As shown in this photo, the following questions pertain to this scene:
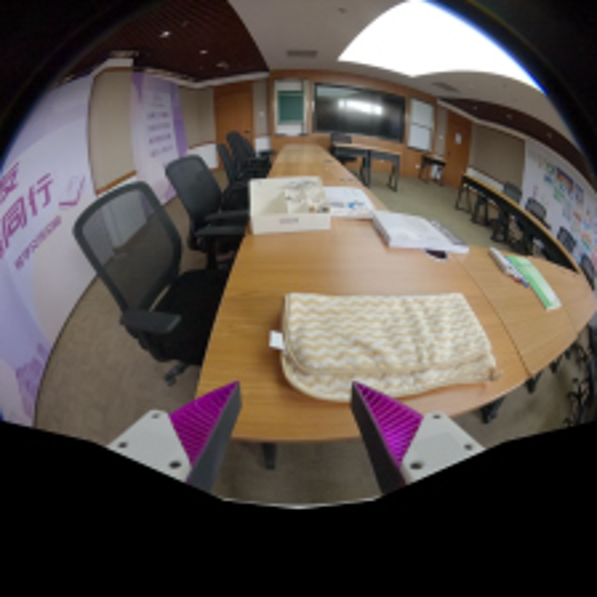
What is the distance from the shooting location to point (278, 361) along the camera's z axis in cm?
32.0

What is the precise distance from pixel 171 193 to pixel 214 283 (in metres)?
3.473

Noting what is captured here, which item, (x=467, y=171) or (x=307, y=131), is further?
(x=467, y=171)

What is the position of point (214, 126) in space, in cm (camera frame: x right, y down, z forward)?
(-204.0, -413.9, 420.8)

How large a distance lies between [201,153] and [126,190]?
4.927 meters

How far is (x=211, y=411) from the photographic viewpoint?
105 millimetres

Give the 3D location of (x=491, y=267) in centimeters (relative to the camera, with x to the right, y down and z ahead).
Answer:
(59.5, -9.2, 52.6)

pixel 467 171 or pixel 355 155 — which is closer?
pixel 355 155

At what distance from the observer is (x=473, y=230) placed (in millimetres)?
2723

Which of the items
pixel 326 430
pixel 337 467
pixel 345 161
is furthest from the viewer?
pixel 345 161

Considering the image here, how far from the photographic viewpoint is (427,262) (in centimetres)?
52.1

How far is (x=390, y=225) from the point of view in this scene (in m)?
0.615

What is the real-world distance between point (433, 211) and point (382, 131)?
3.053 metres

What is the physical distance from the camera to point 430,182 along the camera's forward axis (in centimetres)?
503.6

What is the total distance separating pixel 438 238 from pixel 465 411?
0.505m

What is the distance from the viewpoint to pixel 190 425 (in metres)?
0.089

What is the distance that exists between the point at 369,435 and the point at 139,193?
1071 millimetres

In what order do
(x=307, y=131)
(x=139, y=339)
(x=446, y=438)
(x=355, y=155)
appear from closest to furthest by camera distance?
(x=446, y=438)
(x=139, y=339)
(x=355, y=155)
(x=307, y=131)

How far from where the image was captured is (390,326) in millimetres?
337

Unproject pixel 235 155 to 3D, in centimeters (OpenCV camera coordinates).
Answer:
(-67.9, -152.8, 211.4)

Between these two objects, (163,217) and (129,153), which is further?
(129,153)

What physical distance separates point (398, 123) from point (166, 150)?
5252 mm

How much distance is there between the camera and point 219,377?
0.297m
